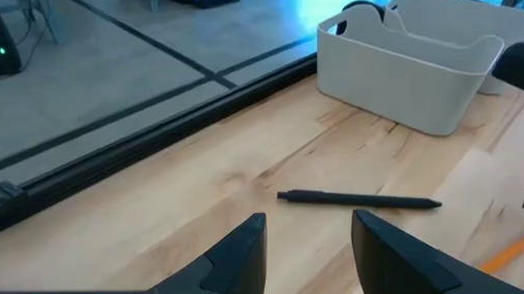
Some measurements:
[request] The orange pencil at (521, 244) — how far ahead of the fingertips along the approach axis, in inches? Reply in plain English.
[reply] The forward offset of the orange pencil at (521, 244) from the gripper's fingertips along the approach axis is 5 in.
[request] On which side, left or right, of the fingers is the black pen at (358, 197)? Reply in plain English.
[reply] To line up with the black pen at (358, 197), the gripper must shift right.
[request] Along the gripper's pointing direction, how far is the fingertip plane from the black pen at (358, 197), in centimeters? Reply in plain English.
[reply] For the fingertips to be even with the black pen at (358, 197), the arm must advance 17 cm.
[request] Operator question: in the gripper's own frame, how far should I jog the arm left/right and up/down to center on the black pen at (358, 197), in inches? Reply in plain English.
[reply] To line the gripper up with the black pen at (358, 197) in its own frame, it should move 2 in right and 3 in down.
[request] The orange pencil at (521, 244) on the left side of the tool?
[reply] no
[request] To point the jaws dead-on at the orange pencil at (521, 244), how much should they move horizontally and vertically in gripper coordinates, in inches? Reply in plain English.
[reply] To center the orange pencil at (521, 244) on the tool axis, the gripper moves 7 in right and 4 in down.
